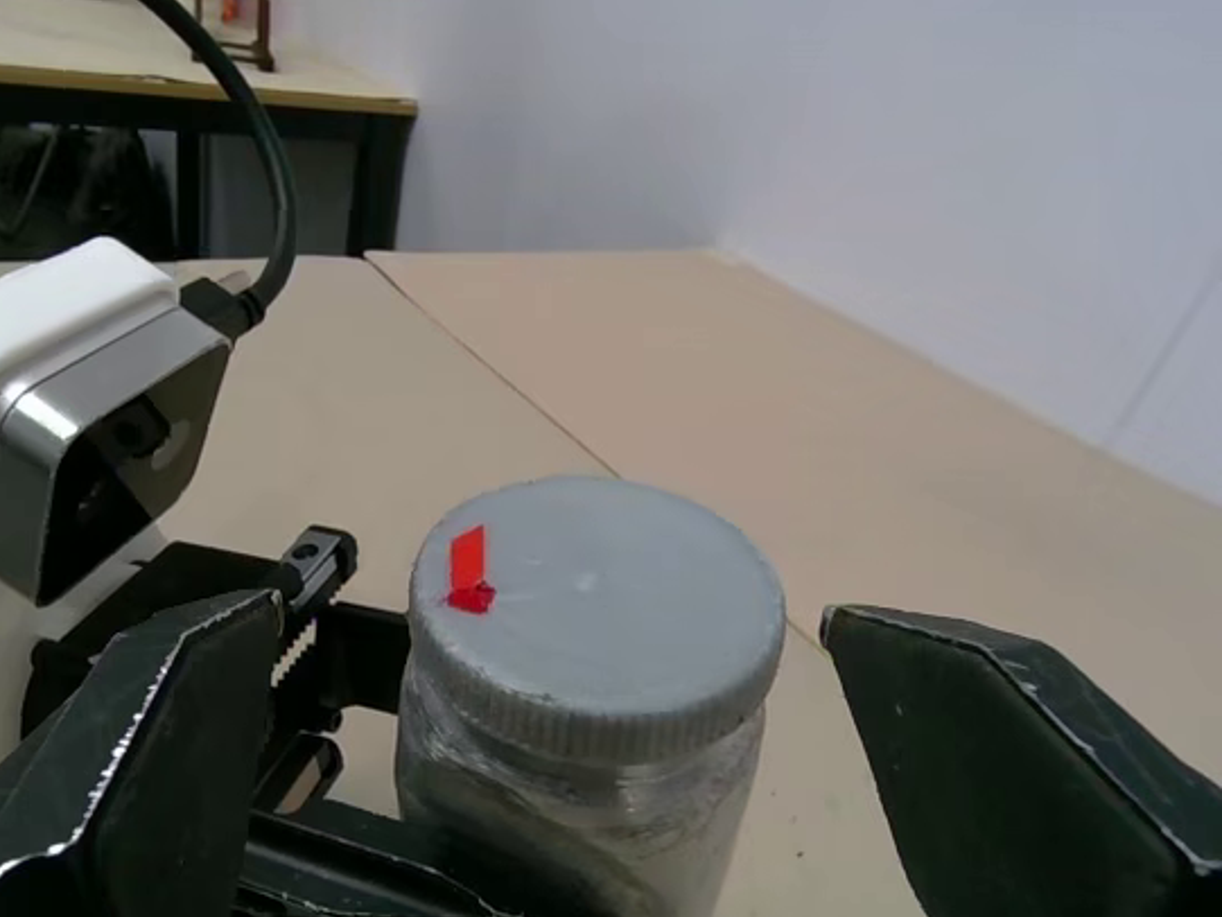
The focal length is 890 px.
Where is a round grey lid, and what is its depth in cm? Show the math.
Position in the image: (626, 638)
Edge pixels: (412, 603), (783, 637)
Apparent size = √((783 - 412)² + (637 - 603)²) = 373 px
Physical size ≈ 4.5 cm
Distance = focal length × physical size / apparent size = 890 × 4.5 / 373 = 10.7 cm
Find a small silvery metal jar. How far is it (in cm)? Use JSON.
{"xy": [581, 705], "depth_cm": 9.7}
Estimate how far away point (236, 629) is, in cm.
8.8
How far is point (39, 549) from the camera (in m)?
0.13
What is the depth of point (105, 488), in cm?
13.6
